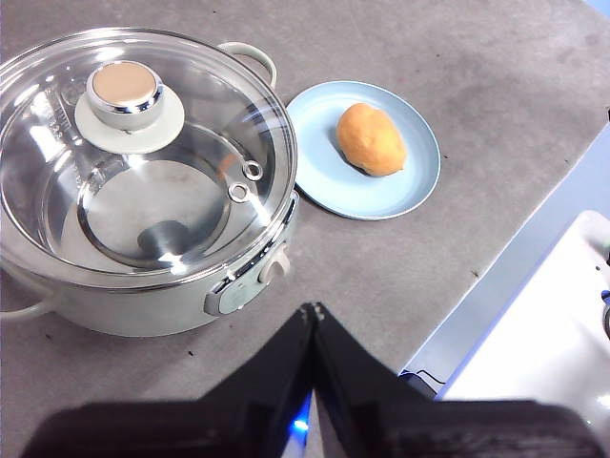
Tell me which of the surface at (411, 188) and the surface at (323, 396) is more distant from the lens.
the surface at (411, 188)

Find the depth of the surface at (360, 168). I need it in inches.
20.4 inches

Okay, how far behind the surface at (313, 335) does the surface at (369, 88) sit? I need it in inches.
17.9 inches

